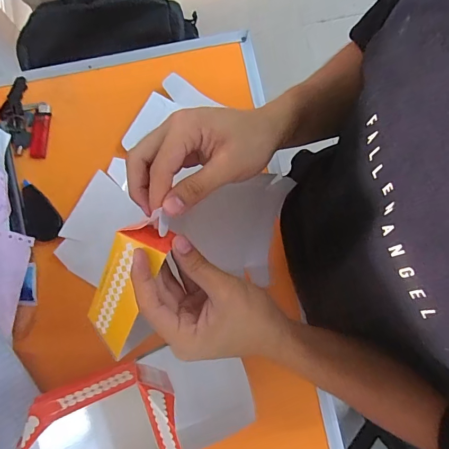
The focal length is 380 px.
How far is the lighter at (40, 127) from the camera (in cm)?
56.7
